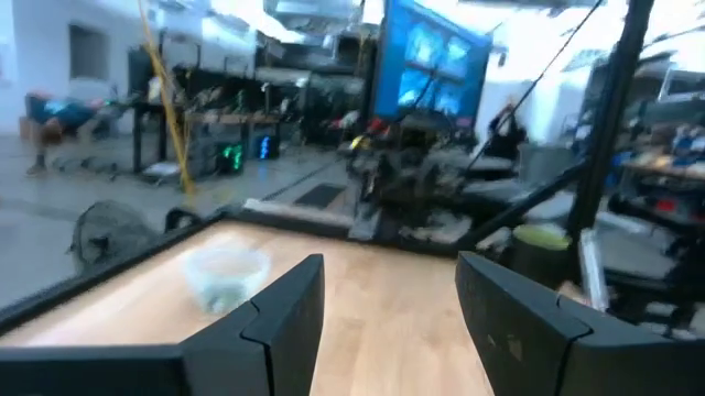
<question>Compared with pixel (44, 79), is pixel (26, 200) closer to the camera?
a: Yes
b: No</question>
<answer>a: Yes</answer>
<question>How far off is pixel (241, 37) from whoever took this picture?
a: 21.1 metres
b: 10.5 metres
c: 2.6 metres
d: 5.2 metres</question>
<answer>d: 5.2 metres</answer>
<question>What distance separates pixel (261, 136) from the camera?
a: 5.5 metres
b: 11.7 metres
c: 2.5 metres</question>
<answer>a: 5.5 metres</answer>
